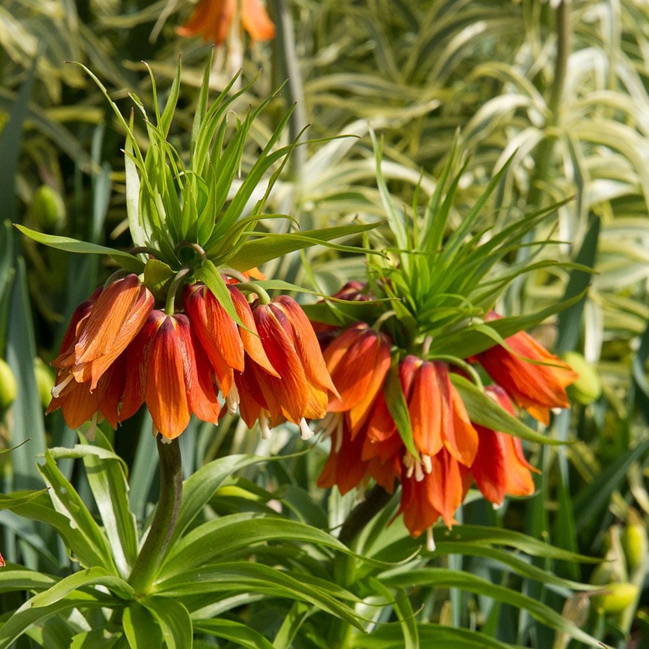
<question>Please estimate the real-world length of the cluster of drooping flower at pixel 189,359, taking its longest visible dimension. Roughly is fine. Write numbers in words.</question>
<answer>Eleven centimetres</answer>
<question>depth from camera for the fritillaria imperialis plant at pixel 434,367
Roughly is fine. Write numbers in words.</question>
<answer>Sixty-four centimetres</answer>
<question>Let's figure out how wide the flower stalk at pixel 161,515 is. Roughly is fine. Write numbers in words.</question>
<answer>One centimetre</answer>
